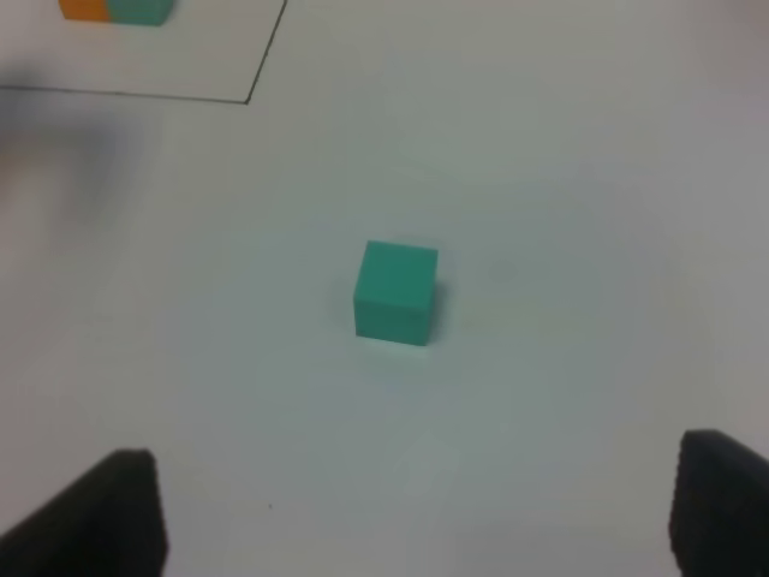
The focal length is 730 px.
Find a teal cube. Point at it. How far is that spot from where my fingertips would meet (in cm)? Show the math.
Where the fingertips would meet: at (402, 471), depth: about 12.0 cm
Teal cube: at (397, 292), depth: about 39.1 cm
Ahead = object depth - fingertip depth = 39.1 - 12.0 = 27.1 cm
Right of the fingertips: about 0.3 cm
Down from the fingertips: about -2.8 cm
Distance = sqrt(ahead^2 + right^2 + down^2) = sqrt(27.1^2 + 0.3^2 + (-2.8)^2) = 27.2 cm
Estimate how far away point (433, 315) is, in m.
0.43
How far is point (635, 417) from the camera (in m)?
0.39
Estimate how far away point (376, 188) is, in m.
0.49
